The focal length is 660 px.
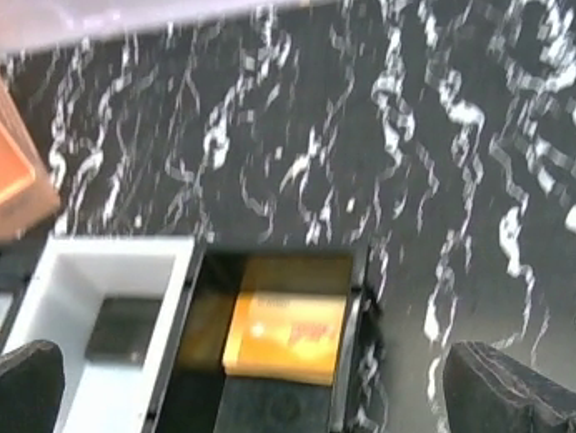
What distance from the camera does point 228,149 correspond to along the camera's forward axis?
594 mm

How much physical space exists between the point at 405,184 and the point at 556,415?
1.419 feet

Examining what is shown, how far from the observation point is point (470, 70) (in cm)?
56.7

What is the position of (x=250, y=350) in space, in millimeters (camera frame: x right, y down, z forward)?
(-26, 93, 449)

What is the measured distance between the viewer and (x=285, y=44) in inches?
25.74

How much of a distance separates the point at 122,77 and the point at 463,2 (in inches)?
13.62

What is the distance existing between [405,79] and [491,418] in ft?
1.636

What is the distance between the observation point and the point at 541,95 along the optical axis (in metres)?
0.531

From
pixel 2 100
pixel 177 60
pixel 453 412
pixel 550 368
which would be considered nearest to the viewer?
pixel 453 412

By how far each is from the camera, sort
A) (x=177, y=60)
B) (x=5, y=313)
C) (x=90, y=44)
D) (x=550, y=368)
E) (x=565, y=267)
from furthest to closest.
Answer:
(x=90, y=44)
(x=177, y=60)
(x=5, y=313)
(x=565, y=267)
(x=550, y=368)

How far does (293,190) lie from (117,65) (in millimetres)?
284

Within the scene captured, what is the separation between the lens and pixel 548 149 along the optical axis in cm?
50.1

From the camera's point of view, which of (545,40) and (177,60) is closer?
(545,40)

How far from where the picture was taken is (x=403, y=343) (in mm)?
442

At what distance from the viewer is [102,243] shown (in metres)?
0.464

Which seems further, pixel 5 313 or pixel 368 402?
pixel 5 313

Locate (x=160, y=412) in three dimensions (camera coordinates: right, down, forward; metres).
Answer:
(-0.076, 0.116, 0.379)

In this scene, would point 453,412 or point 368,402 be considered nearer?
point 453,412

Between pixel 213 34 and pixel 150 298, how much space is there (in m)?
0.314

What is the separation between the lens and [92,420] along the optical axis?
47.0 centimetres

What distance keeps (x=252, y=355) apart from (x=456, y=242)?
16.9cm

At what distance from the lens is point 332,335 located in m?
0.438

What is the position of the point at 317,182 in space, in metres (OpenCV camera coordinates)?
(0.024, -0.027, 0.544)
